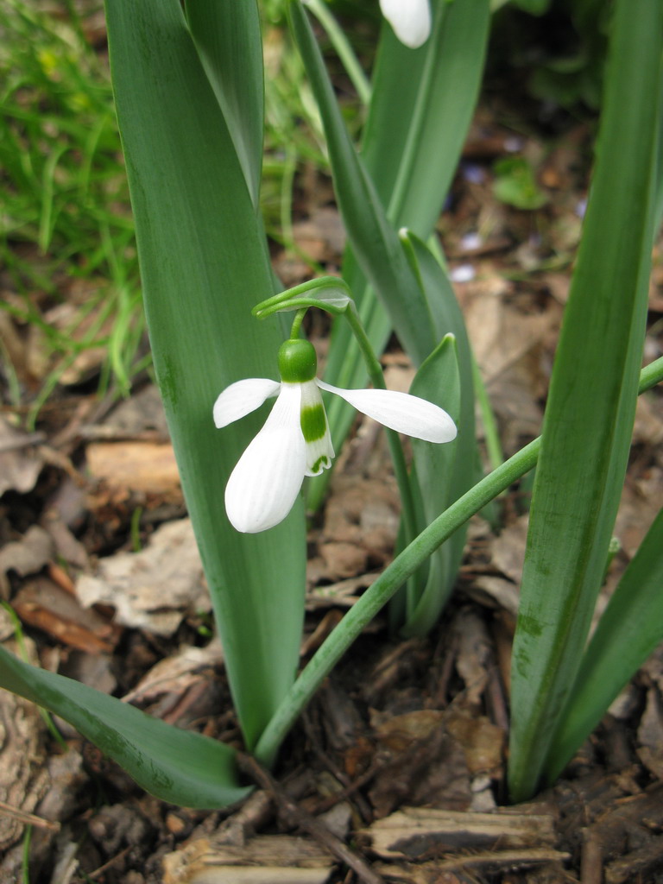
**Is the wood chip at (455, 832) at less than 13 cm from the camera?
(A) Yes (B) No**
B

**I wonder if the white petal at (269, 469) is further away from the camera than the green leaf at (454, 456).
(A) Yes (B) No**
B

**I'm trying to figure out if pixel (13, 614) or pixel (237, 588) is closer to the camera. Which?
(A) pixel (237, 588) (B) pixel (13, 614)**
A

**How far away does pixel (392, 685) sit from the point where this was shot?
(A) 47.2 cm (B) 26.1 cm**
B

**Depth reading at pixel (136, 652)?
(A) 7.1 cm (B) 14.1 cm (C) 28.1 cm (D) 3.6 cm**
C

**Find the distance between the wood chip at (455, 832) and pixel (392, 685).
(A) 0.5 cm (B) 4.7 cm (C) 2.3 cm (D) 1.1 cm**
B

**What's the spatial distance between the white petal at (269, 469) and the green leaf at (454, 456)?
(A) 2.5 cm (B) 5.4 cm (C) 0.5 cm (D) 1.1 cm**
B

